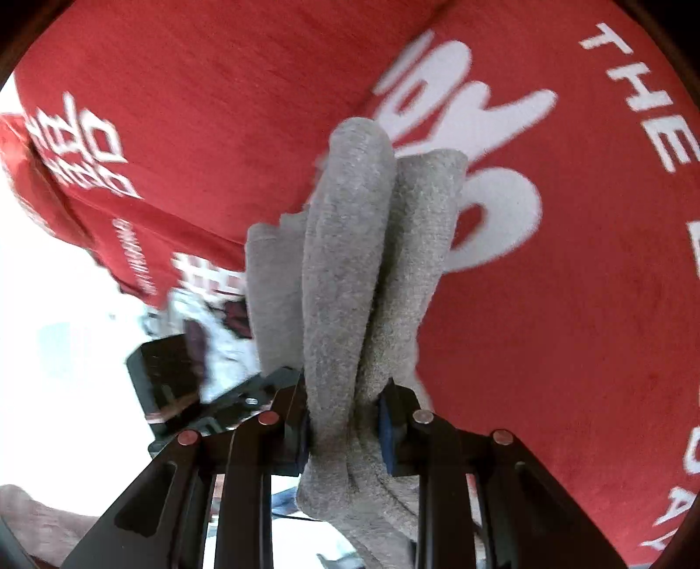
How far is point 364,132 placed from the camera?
0.072m

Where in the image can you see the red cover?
(568, 306)

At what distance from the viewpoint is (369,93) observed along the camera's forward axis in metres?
0.261

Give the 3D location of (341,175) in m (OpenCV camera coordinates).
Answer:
(-0.002, -0.035, 0.074)

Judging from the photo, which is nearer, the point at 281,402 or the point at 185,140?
the point at 281,402

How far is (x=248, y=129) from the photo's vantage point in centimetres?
27.2

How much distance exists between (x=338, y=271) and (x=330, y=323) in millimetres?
17

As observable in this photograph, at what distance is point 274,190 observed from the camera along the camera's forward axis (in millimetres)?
413

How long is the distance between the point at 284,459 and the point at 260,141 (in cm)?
35.0

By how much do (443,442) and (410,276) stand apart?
56 mm

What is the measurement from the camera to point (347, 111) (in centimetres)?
28.4

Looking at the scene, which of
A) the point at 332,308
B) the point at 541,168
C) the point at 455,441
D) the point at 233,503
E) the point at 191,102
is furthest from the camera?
the point at 191,102

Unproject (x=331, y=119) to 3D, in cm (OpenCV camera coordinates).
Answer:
(-2.1, -21.9, 29.2)

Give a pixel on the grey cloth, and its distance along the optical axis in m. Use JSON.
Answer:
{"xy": [350, 262], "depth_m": 0.082}

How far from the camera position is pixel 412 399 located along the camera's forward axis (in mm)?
89

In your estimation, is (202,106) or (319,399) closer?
(319,399)

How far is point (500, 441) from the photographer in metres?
0.063

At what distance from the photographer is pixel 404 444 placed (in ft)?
0.238

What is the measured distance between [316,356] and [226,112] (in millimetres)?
304
